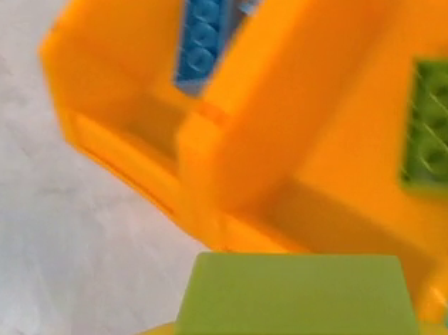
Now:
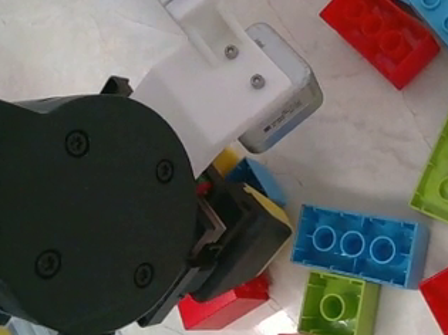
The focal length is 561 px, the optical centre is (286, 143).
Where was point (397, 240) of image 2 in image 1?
out of view
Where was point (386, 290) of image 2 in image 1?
out of view
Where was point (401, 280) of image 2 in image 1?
out of view
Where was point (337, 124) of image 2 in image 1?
out of view
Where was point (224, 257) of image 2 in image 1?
out of view
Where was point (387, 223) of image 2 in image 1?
out of view
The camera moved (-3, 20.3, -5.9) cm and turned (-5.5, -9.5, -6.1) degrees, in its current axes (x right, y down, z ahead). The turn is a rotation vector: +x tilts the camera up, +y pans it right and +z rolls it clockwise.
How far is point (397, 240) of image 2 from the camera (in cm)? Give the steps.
In image 1: out of view, so can't triangulate
Depth by eye ≈ 27.2 cm
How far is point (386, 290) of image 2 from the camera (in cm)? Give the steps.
In image 1: out of view, so can't triangulate
Depth by eye ≈ 28.4 cm
